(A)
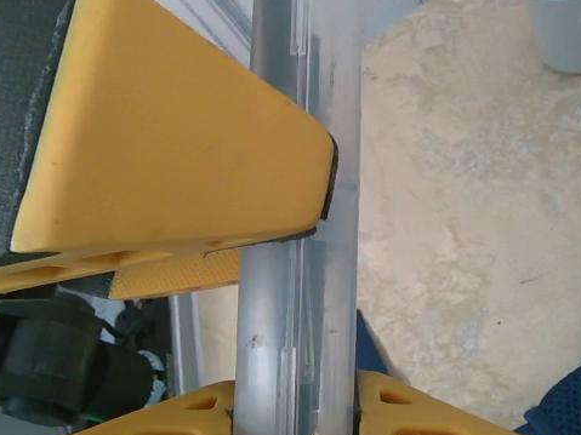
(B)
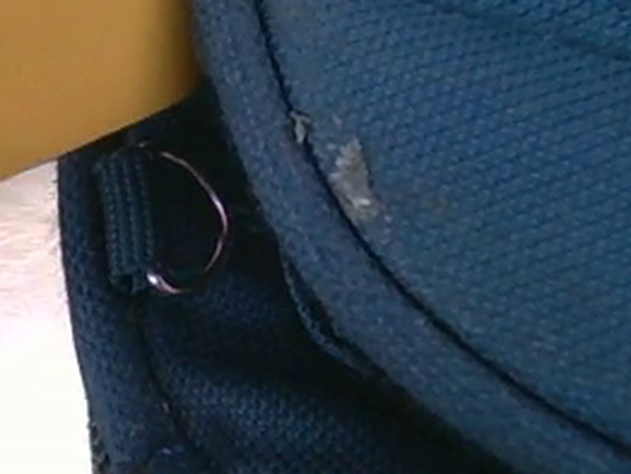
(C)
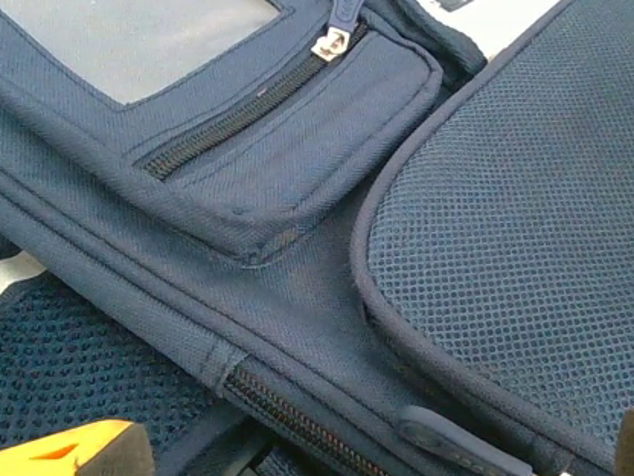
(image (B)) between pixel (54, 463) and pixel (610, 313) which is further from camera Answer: I'd go with pixel (54, 463).
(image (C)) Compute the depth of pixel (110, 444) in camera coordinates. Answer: It's 86mm away.
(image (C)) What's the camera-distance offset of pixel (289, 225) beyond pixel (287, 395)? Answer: My estimate is 22mm.
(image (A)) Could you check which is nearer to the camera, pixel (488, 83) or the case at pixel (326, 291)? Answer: The case at pixel (326, 291), it seems.
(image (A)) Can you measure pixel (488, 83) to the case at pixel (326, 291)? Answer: They're about 374mm apart.
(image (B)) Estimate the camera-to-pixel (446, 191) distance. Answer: The camera is 77mm from pixel (446, 191).
